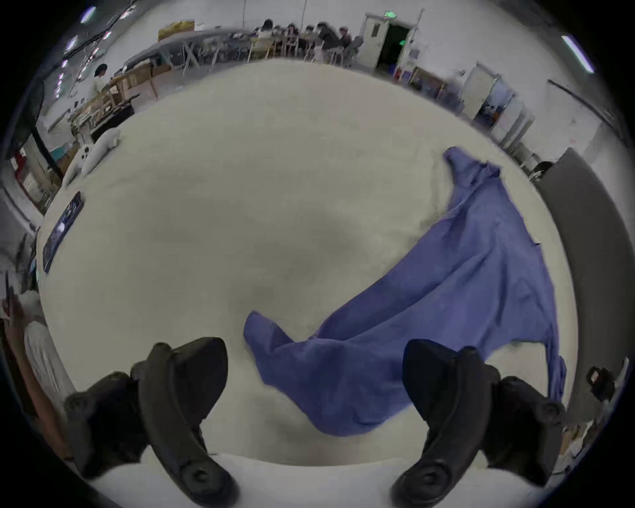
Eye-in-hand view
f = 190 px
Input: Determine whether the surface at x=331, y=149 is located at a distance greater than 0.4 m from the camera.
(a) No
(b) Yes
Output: a
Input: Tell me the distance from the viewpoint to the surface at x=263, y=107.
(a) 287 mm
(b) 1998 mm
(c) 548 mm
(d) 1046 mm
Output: a
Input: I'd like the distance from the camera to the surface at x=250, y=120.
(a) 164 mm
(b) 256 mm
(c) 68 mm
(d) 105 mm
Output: b
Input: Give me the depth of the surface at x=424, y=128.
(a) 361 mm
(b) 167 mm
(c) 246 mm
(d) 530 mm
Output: a
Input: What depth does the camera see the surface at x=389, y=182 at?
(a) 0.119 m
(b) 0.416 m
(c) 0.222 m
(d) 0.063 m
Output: c
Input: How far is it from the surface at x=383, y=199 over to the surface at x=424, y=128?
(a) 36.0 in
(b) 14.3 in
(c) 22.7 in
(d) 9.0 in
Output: b
